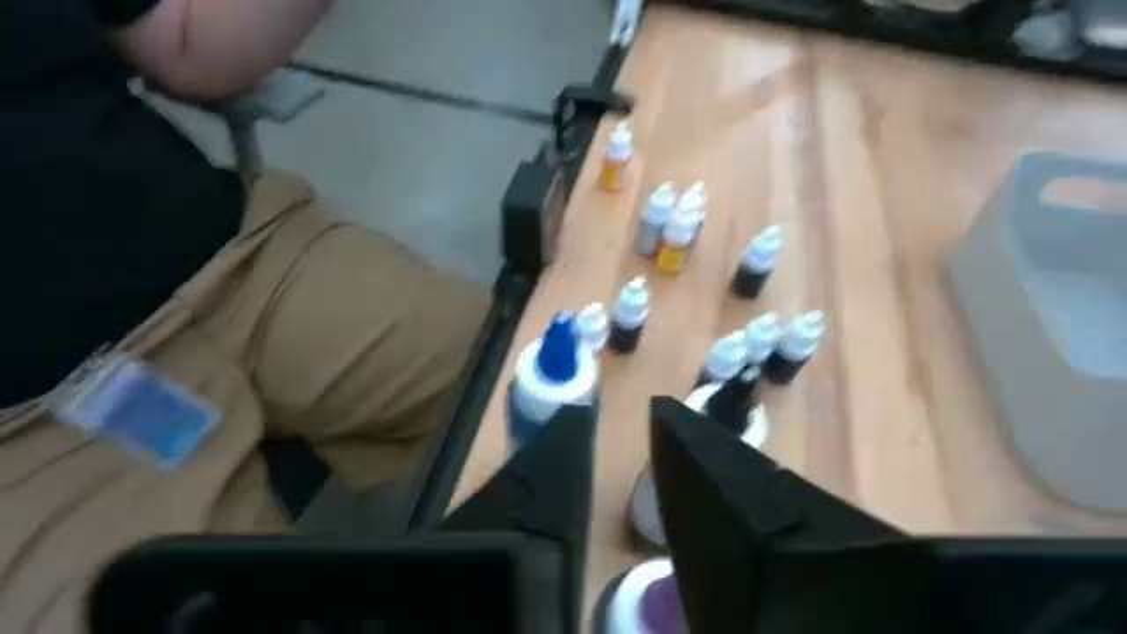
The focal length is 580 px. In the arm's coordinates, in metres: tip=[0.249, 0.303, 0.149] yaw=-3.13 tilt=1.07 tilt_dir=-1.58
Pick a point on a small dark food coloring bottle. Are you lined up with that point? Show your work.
Small dark food coloring bottle: at (803, 333)
Spot straight below the gripper: (583, 623)
Offset right in the image ≈ 0.110 m
Offset up in the image ≈ 0.124 m
Image right, in the arm's axes = (cos(yaw), sin(yaw)) = (cos(-3.13), sin(-3.13)) = (-1.000, -0.012)
Image up, in the arm's axes = (-sin(yaw), cos(yaw)) = (0.012, -1.000)
Move = offset right × image right + offset up × image up = 0.110 × (-1.000, -0.012) + 0.124 × (0.012, -1.000) = (-0.109, -0.125) m
Target = tip + move = (0.249, 0.303) + (-0.109, -0.125) = (0.140, 0.178) m
Distance to move = √((-0.109)² + (-0.125)²) = 0.166 m
Lined up (within 0.02 m)? 0.166 ≥ 0.02, so no
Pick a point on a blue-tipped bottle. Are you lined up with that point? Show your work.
Blue-tipped bottle: at (553, 384)
Spot straight below the gripper: (583, 623)
Offset right in the image ≈ -0.013 m
Offset up in the image ≈ 0.049 m
Image right, in the arm's axes = (cos(yaw), sin(yaw)) = (cos(-3.13), sin(-3.13)) = (-1.000, -0.012)
Image up, in the arm's axes = (-sin(yaw), cos(yaw)) = (0.012, -1.000)
Move = offset right × image right + offset up × image up = -0.013 × (-1.000, -0.012) + 0.049 × (0.012, -1.000) = (0.014, -0.049) m
Target = tip + move = (0.249, 0.303) + (0.014, -0.049) = (0.263, 0.254) m
Distance to move = √(0.014² + (-0.049)²) = 0.051 m
Lined up (within 0.02 m)? 0.051 ≥ 0.02, so no
